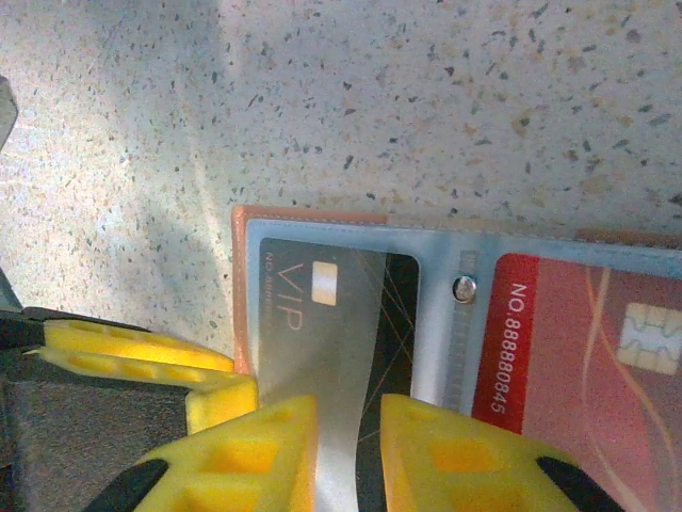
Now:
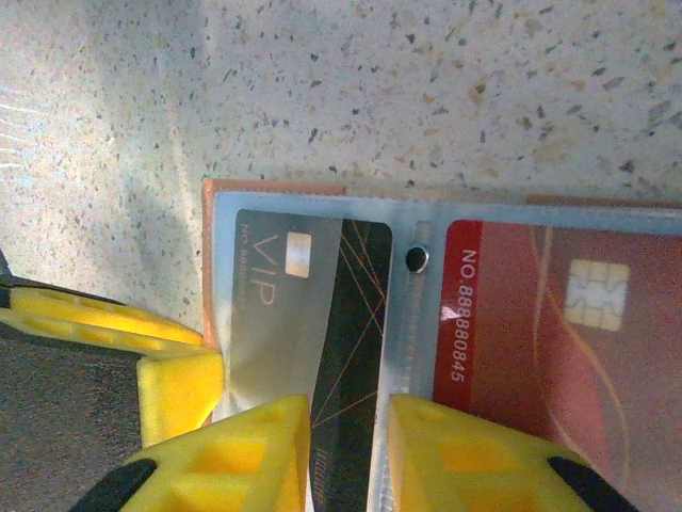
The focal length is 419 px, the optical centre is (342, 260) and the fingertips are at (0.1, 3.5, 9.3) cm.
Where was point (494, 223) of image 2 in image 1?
[546, 259]
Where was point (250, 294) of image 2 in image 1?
[277, 320]
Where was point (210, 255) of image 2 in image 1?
[242, 280]
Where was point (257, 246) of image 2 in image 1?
[282, 274]
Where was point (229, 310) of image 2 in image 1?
[258, 335]
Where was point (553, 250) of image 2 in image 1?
[610, 291]
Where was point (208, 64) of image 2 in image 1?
[231, 89]
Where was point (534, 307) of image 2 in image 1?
[585, 345]
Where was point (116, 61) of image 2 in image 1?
[129, 83]
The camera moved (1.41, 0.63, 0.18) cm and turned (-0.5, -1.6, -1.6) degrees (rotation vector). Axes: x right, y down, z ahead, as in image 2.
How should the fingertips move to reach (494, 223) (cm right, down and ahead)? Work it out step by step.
Match in image 1: (546, 259)
Lens distortion: small
Corrected for the turn = (546, 259) rotated by (0.5, 1.6, 1.6) degrees = (561, 261)
Parallax in x = 561 - 494 = 67 px
Pixels from centre = 561 - 342 = 219 px
Depth = (focal length * move right - pixels from centre * move ahead) / parallax = (419 * 1.41 - 219 * 0.18) / 67 = (590.79 - 39.42) / 67 = 551.37 / 67 = 8.2 cm
Right of the camera = (x - centre x) * depth / focal length = (494 - 342) * 8.2 / 419 = 3.0 cm
Down from the camera = (y - centre y) * depth / focal length = (223 - 260) * 8.2 / 419 = -0.7 cm
From the fingertips = (right, down, depth) - fingertips = (3.0, -0.7, 8.2) - (0.1, 3.5, 9.3) = (2.9, -4.2, -1.1) cm
Would the fingertips close on that exact spot? no
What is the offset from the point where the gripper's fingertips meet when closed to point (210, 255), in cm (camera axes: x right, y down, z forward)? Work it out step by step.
Match in image 1: (242, 280)
Lens distortion: small
Corrected for the turn = (242, 280) rotated by (0.5, 1.6, 1.6) degrees = (254, 274)
Parallax in x = 254 - 210 = 44 px
Pixels from centre = 254 - 342 = -88 px
Depth = (focal length * move right - pixels from centre * move ahead) / parallax = (419 * 1.41 - (-88) * 0.18) / 44 = (590.79 - (-15.84)) / 44 = 606.63 / 44 = 13.8 cm
Right of the camera = (x - centre x) * depth / focal length = (210 - 342) * 13.8 / 419 = -4.3 cm
Down from the camera = (y - centre y) * depth / focal length = (255 - 260) * 13.8 / 419 = -0.2 cm
From the fingertips = (right, down, depth) - fingertips = (-4.3, -0.2, 13.8) - (0.1, 3.5, 9.3) = (-4.4, -3.7, 4.5) cm
Would the fingertips close on that exact spot? no
